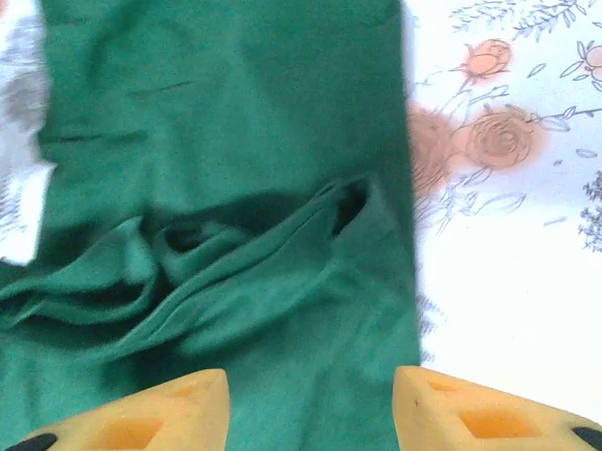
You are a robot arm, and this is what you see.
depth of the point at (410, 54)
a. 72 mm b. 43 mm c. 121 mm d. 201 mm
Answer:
d
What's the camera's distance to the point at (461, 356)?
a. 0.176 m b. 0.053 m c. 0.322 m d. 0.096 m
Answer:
a
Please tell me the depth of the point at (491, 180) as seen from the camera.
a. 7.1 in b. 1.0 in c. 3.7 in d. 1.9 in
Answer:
a
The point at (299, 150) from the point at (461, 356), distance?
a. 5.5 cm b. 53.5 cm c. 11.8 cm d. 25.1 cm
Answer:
c
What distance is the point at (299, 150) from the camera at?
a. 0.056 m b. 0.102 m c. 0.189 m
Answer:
c
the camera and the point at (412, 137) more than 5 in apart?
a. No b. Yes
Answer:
b
